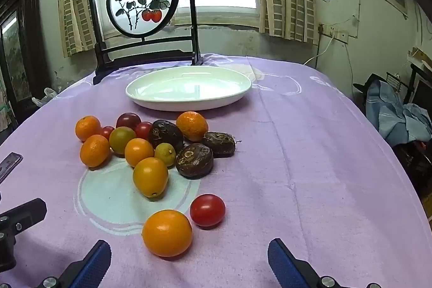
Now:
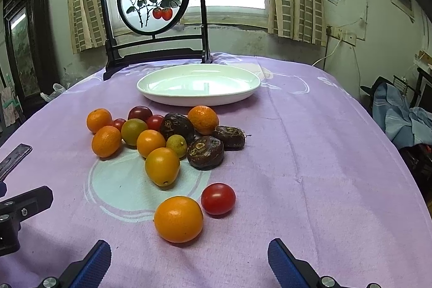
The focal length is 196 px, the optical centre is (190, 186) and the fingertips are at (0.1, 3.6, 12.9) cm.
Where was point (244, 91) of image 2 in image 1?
[235, 93]
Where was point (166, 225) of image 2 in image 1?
[155, 240]
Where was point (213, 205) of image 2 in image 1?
[202, 217]
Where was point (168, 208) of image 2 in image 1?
[156, 222]
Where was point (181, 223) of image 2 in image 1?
[169, 238]
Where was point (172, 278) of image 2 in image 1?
out of view
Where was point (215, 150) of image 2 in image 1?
[204, 159]
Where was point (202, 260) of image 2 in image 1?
[192, 273]
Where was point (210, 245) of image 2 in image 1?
[200, 257]
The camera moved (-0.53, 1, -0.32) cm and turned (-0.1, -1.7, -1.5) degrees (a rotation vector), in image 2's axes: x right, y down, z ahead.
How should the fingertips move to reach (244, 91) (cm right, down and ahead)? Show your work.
In image 1: (235, 93)
Lens distortion: too large to triangulate
Estimated depth ≈ 28.9 cm
Right of the camera ≈ 9.0 cm
Down from the camera ≈ -15.8 cm
From the fingertips = (right, down, depth) − fingertips = (9.0, -15.8, 28.9) − (0.1, 3.6, 12.9) = (8.9, -19.4, 16.0) cm
Would the fingertips close on that exact spot? no
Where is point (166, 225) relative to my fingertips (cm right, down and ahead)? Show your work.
In image 1: (155, 240)
Lens distortion: small
Without the rotation = (155, 240) rotated by (0.1, 1.7, 1.5) degrees = (160, 239)
Disparity in y = 239 − 225 = 14 px
Pixels from centre = 239 − 186 = 53 px
Depth = (focal length × move down − pixels from centre × move ahead) / disparity = (196 × 1 − 53 × (-0.32)) / 14 = (196 − (-16.96)) / 14 = 212.96 / 14 = 15.2 cm
Right of the camera = (x − centre x) × depth / focal length = (166 − 190) × 15.2 / 196 = -1.9 cm
Down from the camera = (y − centre y) × depth / focal length = (225 − 186) × 15.2 / 196 = 3.0 cm
From the fingertips = (right, down, depth) − fingertips = (-1.9, 3.0, 15.2) − (0.1, 3.6, 12.9) = (-2.0, -0.6, 2.3) cm
Would the fingertips close on that exact spot? no
